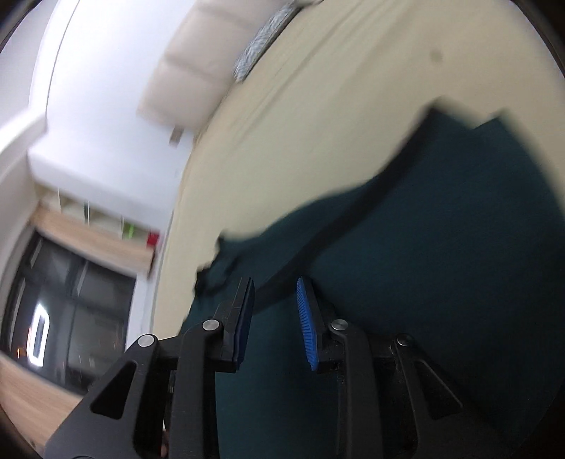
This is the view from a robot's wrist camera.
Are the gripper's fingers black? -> Yes, they are black.
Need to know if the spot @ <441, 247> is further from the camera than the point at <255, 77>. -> no
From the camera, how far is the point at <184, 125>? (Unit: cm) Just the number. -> 144.9
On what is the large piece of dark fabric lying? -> The dark fabric is lying on a broad beige surface.
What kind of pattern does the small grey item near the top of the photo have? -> The grey item has a mottled pattern of lighter and darker patches.
